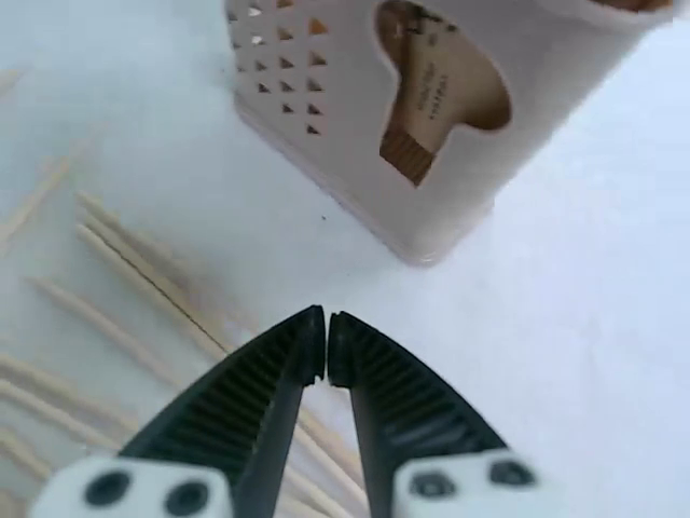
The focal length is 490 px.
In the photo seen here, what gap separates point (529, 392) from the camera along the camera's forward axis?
0.762ft

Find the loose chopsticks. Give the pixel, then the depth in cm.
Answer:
[141, 275], 22.9 cm

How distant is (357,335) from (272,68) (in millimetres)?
140

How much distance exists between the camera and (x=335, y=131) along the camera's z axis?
216 millimetres

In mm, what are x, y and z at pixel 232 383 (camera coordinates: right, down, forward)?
(-22, 27, 101)

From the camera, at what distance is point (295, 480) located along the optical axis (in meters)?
0.209

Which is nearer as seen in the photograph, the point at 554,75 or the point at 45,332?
the point at 554,75

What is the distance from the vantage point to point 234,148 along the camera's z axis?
0.257m

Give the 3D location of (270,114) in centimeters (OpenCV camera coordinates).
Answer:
(-3.5, -7.0, 24.9)

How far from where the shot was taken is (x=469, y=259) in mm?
251

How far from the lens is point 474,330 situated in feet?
0.785

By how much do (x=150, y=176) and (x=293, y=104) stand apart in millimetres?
83

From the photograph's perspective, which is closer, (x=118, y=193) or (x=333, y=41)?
(x=333, y=41)

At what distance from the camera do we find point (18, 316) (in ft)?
0.711

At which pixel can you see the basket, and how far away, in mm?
[431,206], 208 mm

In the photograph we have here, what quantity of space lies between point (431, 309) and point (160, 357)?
0.128 meters

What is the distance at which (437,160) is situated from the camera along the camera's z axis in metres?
0.179

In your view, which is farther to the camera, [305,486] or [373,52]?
[305,486]

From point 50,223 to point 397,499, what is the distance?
0.221m
